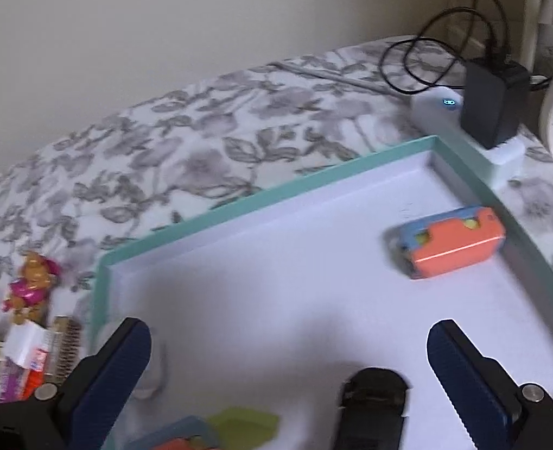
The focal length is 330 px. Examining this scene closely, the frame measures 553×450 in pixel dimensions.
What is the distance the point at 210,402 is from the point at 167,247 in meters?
0.124

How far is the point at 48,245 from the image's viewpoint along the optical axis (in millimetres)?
318

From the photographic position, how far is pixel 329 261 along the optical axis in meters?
0.228

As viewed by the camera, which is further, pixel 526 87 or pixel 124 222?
pixel 124 222

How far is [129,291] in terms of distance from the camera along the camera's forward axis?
0.253 metres

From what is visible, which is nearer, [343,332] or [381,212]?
[343,332]

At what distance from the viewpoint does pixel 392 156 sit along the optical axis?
9.79 inches

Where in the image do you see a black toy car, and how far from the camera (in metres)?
(367, 432), 0.134 metres

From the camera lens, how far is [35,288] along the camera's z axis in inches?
9.38

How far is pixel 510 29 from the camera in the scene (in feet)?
1.385

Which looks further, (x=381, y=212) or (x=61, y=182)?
(x=61, y=182)

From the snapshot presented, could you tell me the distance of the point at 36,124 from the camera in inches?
18.79

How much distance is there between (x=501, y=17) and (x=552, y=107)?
0.365 m

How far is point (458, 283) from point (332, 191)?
11.8 centimetres

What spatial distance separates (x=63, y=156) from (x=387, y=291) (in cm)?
50.4

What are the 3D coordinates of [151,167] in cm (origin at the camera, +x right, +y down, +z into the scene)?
(-14.1, -6.4, 35.3)

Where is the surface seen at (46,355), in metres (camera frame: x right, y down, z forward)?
(-0.191, 0.108, 0.213)

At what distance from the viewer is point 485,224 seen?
0.626 ft

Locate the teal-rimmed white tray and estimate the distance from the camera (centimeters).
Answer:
(259, 199), 24.7 centimeters
